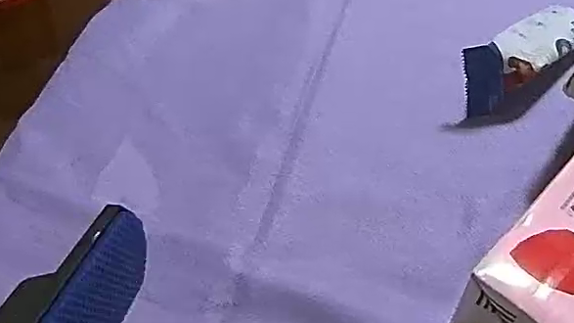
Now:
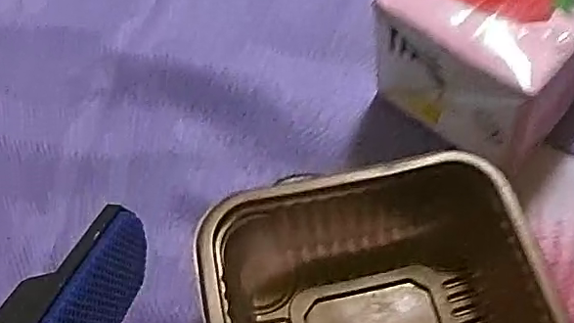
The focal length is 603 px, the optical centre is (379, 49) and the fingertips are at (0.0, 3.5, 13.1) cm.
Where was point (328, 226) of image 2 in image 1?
out of view
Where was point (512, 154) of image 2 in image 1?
out of view
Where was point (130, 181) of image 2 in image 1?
out of view
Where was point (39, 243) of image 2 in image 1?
out of view
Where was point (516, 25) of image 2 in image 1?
[571, 296]
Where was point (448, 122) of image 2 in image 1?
out of view
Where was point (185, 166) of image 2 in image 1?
out of view
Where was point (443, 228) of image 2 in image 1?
out of view
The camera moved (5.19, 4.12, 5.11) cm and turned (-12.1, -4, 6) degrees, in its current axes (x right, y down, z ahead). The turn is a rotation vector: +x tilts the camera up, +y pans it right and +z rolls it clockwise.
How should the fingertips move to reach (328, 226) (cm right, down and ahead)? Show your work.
In image 1: out of view, so can't triangulate
Estimated depth ≈ 13.4 cm
Right of the camera ≈ -1.1 cm
Down from the camera ≈ 4.1 cm
From the fingertips = (right, down, depth) − fingertips = (-1.1, 4.1, 13.4) − (0.0, 3.5, 13.1) = (-1.1, 0.6, 0.3) cm
Between the fingers? yes
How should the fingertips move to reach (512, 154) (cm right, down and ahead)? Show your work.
In image 1: out of view, so can't triangulate
Estimated depth ≈ 14.7 cm
Right of the camera ≈ 3.4 cm
Down from the camera ≈ 2.6 cm
From the fingertips = (right, down, depth) − fingertips = (3.4, 2.6, 14.7) − (0.0, 3.5, 13.1) = (3.4, -0.9, 1.6) cm
Between the fingers? no
